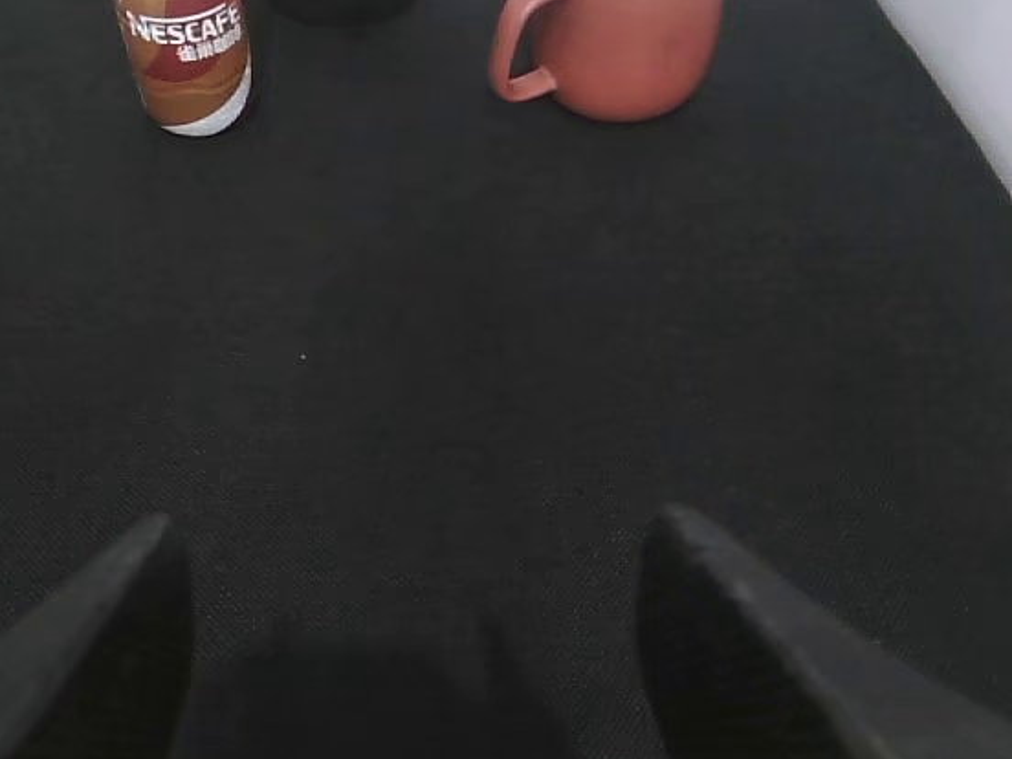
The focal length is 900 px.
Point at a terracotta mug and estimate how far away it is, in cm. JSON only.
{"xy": [609, 46], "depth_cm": 37.2}
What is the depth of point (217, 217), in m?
0.356
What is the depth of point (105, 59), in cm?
41.6
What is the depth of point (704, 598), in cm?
9.6
